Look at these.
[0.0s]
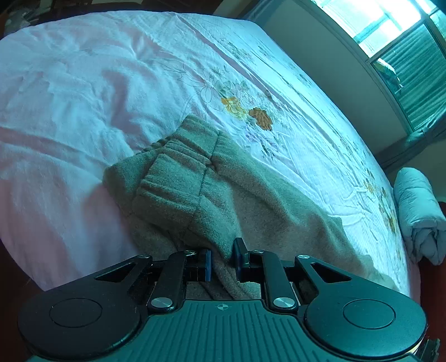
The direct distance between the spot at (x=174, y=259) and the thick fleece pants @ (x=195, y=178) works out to 8 cm.
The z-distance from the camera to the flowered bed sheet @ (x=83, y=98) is 18 cm.
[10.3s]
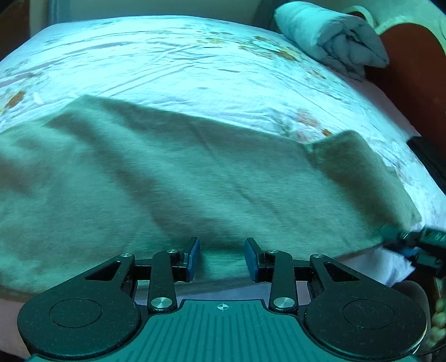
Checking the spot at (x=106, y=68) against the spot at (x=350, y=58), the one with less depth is the spot at (x=106, y=68).
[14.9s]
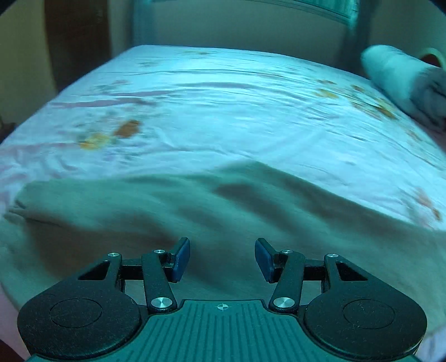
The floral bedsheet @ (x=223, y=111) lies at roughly 41 cm from the camera.
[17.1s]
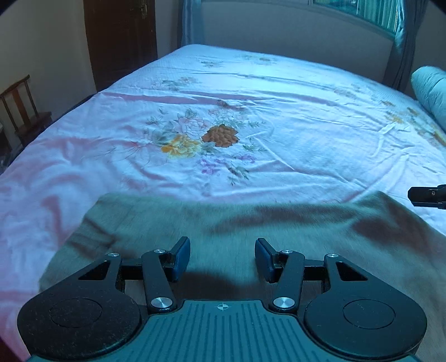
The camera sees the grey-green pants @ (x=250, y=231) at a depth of 19 cm.
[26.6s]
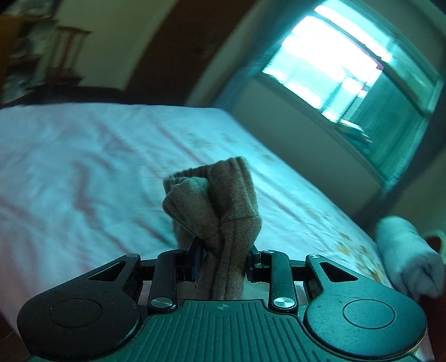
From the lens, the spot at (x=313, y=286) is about 7 cm away.
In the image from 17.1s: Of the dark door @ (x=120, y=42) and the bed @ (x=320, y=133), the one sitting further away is the dark door.
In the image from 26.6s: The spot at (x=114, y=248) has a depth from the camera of 23 cm.
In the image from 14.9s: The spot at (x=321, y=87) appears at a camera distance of 61 cm.
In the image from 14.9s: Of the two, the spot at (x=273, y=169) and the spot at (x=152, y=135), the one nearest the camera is the spot at (x=273, y=169).
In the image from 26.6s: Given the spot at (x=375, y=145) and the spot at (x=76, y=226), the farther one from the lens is the spot at (x=375, y=145).
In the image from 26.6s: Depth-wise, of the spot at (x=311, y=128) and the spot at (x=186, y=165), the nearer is the spot at (x=186, y=165).
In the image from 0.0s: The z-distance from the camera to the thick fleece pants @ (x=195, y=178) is 16 cm.
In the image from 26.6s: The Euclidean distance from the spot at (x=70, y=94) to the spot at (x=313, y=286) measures 191 cm.
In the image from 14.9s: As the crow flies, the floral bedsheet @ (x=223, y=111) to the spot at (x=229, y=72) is 31 cm.
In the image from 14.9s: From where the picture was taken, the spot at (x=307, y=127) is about 40 cm away.
